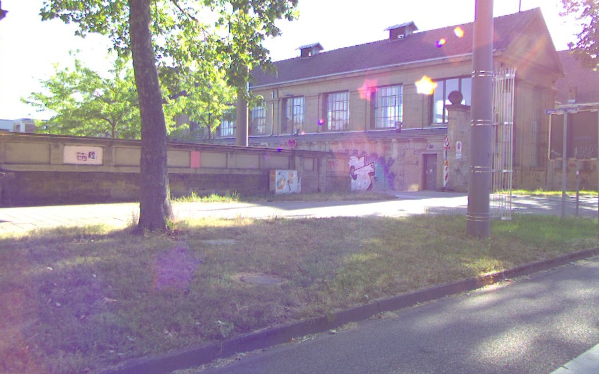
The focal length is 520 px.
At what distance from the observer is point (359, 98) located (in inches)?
1513

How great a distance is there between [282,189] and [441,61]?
19605 millimetres

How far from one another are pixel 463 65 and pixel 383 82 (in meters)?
5.78

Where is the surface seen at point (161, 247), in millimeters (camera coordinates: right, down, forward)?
(-2034, 867, 7570)

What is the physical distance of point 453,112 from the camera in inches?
1145

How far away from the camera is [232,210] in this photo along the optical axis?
1287 cm

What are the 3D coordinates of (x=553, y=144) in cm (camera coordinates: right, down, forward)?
(663, -110, 1481)

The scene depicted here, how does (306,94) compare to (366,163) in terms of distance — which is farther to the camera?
(306,94)

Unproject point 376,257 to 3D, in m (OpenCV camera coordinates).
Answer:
(1.11, 0.99, 7.93)

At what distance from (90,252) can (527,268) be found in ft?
21.3

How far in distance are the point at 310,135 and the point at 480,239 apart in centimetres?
2798

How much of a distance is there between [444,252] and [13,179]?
10088 millimetres

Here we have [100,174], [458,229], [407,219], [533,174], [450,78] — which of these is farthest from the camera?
[450,78]

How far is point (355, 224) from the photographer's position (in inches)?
447

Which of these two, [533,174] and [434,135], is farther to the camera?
[533,174]

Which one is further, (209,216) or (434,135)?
(434,135)

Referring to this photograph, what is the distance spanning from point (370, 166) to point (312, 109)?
10288mm

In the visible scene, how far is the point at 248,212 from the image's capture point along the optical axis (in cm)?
1139

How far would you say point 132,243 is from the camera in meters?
7.59

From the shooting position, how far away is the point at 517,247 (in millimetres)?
9575

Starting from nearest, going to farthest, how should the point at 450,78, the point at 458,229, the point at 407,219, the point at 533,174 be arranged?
the point at 458,229 → the point at 407,219 → the point at 533,174 → the point at 450,78

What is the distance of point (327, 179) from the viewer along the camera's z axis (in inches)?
834

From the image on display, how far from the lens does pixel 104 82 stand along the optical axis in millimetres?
20565
